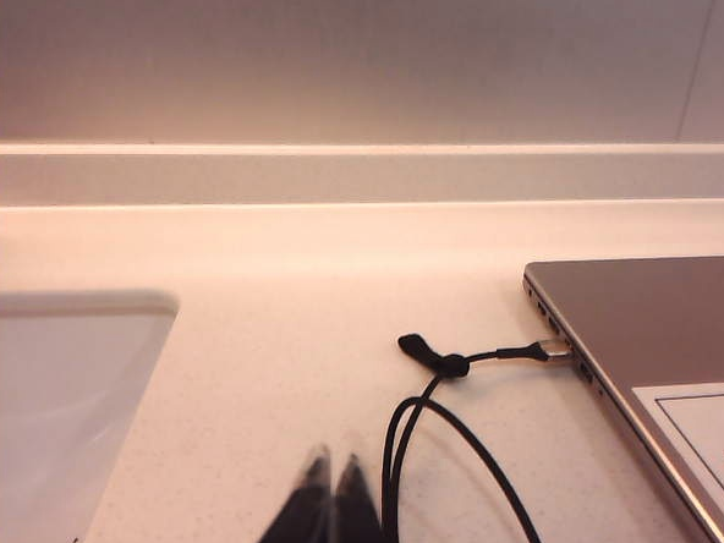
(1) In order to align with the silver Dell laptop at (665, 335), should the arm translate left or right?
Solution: right
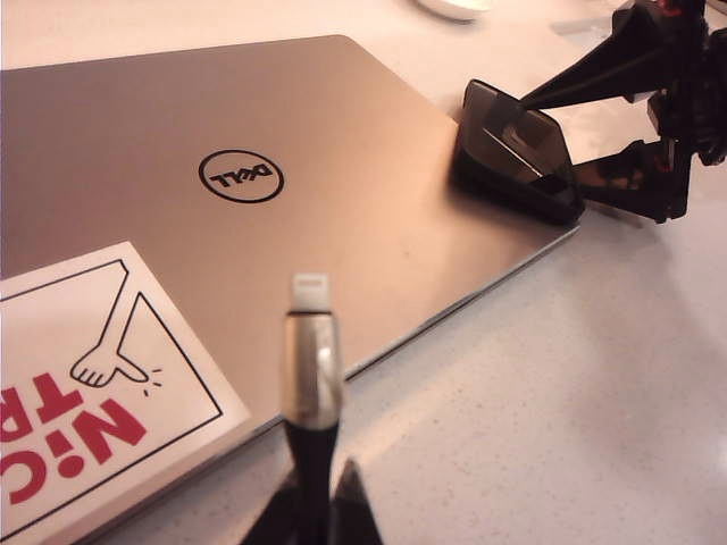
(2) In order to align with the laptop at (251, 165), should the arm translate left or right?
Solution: left
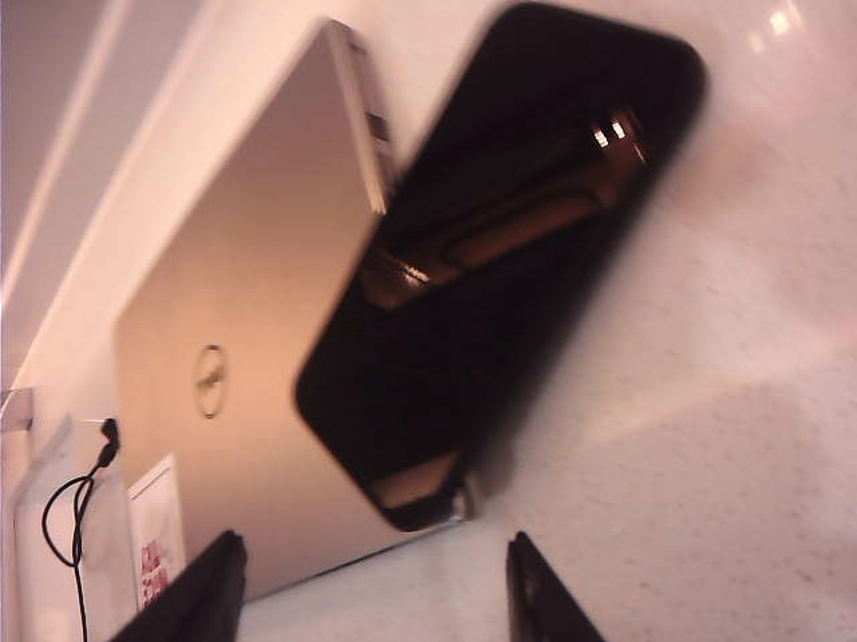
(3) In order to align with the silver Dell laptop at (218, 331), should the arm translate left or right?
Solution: left
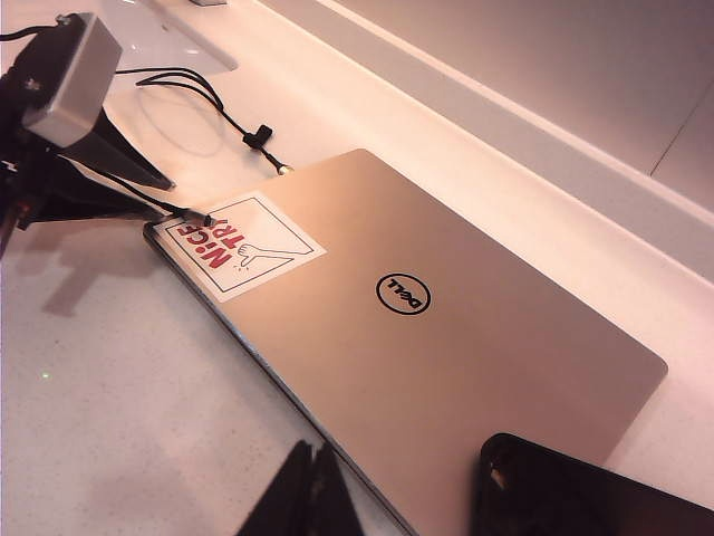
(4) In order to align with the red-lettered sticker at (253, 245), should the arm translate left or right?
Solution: left
